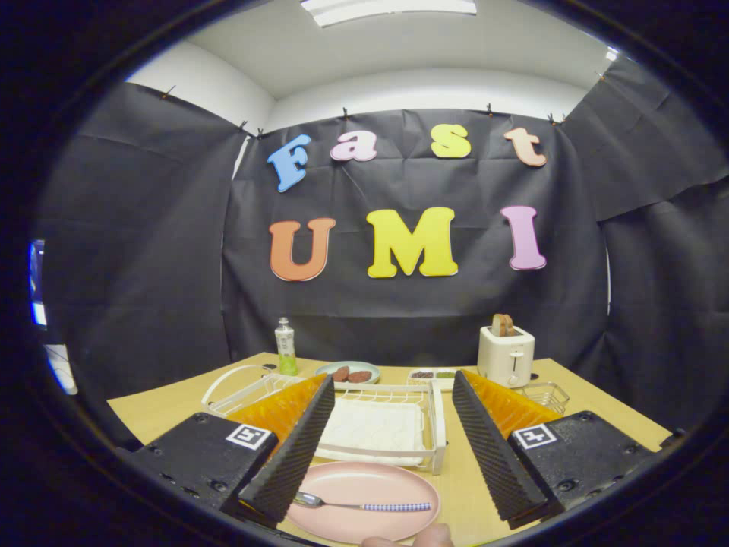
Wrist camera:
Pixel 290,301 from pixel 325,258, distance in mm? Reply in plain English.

Taking depth into account, pixel 290,301 and pixel 325,258 are 253 mm apart.

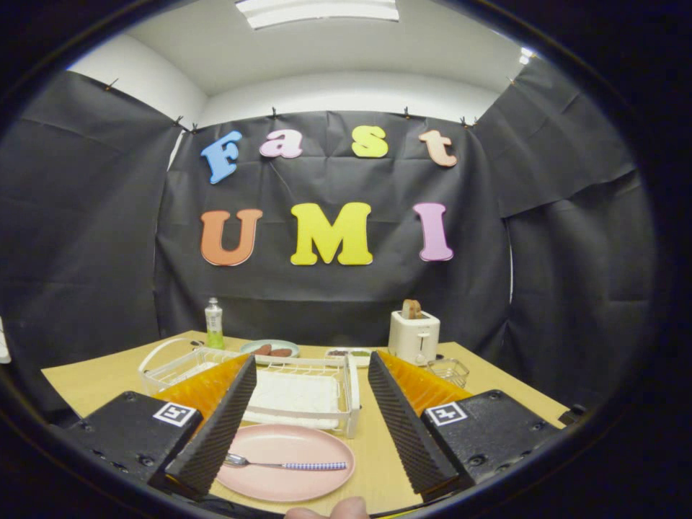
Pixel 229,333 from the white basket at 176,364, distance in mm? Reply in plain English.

Taking depth into account, pixel 229,333 and the white basket at 176,364 are 572 mm apart.

